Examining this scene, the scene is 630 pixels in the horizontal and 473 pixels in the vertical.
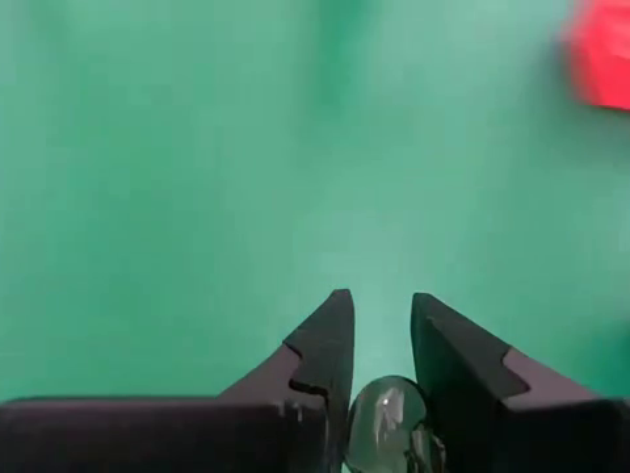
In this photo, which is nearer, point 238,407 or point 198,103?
point 238,407

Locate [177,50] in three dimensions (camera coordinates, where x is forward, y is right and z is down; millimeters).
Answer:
(305, -96, -131)

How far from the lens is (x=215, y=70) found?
30.2cm

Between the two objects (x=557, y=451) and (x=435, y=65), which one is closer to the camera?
(x=557, y=451)

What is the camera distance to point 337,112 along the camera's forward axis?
301mm

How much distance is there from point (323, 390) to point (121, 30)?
329 millimetres

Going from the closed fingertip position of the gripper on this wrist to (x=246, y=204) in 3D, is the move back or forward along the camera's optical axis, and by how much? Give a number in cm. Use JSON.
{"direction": "forward", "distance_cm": 15.4}

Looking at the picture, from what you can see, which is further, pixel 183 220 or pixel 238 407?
pixel 183 220

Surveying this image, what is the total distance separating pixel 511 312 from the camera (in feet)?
0.829

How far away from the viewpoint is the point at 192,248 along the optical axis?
0.824 feet

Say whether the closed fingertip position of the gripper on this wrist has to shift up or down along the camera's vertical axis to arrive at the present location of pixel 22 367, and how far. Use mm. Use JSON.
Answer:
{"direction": "down", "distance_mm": 49}

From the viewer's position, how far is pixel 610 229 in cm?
28.8

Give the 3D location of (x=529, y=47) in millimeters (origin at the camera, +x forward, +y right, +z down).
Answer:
(359, 189, -166)

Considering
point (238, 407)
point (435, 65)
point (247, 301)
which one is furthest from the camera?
point (435, 65)

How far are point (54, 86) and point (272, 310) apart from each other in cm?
20.3

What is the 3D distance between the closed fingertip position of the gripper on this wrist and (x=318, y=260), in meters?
0.145

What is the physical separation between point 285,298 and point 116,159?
13.6 centimetres

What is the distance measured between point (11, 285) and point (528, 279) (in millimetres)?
305

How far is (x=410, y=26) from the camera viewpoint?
1.142 feet

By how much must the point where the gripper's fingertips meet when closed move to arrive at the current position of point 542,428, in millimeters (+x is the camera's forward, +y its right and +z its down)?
(-62, 8, 3)

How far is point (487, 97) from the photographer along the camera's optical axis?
32.7 cm

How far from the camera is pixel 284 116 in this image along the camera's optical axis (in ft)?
0.960

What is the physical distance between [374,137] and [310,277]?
0.114 metres

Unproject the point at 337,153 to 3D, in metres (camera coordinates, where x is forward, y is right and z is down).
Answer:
(0.286, 0.016, -0.056)

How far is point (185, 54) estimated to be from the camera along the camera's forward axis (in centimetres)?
30.5

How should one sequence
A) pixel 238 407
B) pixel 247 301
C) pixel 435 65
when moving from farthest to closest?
1. pixel 435 65
2. pixel 247 301
3. pixel 238 407

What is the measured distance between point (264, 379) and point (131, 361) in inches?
7.71
